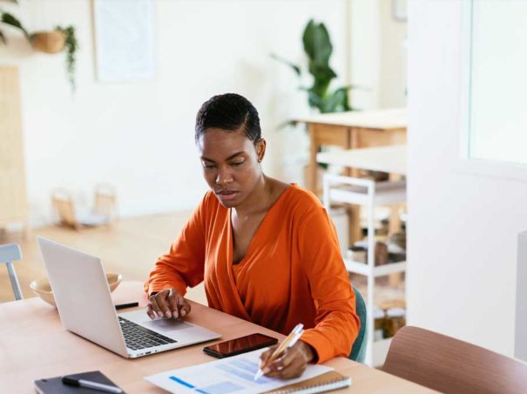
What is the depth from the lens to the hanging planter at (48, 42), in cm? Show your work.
Edge pixels: (29, 41), (66, 39)
Physical span across the view ≈ 25.4 cm
Apparent span = √((66 − 29)² + (41 − 39)²) = 37 px
Focal length ≈ 890 px
Depth = focal length × physical span / apparent span = 890 × 25.4 / 37 = 611.0 cm
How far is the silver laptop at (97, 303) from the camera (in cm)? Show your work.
Edge pixels: (40, 237), (208, 341)
Physical span across the view ≈ 40.1 cm
Apparent span = √((208 − 40)² + (341 − 237)²) = 198 px
Depth = focal length × physical span / apparent span = 890 × 40.1 / 198 = 180.2 cm
